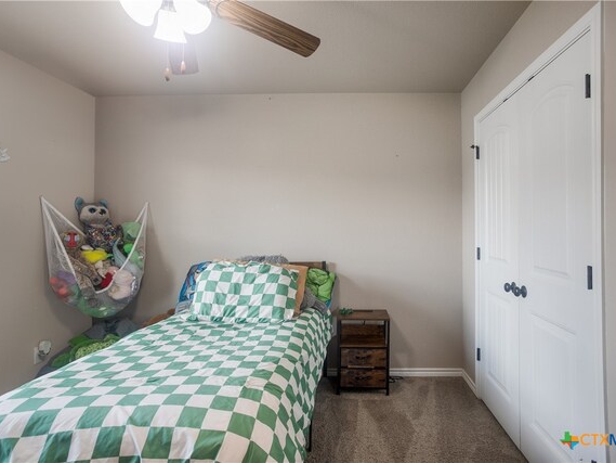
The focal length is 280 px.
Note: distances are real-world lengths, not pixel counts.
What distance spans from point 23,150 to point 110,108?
87 cm

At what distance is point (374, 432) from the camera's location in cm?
187

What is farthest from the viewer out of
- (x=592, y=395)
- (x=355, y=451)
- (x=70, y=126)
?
(x=70, y=126)

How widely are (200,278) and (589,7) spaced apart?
252 centimetres

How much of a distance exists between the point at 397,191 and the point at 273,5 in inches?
67.7

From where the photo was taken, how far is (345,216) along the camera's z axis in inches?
104

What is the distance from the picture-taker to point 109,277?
2.35 metres

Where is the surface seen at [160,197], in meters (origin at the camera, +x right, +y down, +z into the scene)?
(-1.43, -0.33, 2.71)

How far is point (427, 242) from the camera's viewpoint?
8.56 feet

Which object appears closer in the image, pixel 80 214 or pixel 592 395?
pixel 592 395

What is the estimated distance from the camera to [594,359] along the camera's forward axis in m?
1.15

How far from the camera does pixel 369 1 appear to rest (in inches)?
61.5

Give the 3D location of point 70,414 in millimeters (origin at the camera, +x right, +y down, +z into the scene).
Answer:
(-800, 618, 942)

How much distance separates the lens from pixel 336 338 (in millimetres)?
2630

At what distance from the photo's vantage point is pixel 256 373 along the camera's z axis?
1.20 m

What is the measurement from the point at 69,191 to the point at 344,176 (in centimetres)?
248

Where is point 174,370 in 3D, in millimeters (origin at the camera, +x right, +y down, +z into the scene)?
(-592, 616, 1243)

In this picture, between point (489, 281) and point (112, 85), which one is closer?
point (489, 281)

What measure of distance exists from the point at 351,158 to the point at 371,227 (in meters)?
0.67

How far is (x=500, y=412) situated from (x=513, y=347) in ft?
1.68

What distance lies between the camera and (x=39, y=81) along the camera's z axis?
223 cm

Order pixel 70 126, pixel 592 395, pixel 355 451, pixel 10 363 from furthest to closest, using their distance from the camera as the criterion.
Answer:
pixel 70 126
pixel 10 363
pixel 355 451
pixel 592 395

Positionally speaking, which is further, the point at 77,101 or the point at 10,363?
the point at 77,101
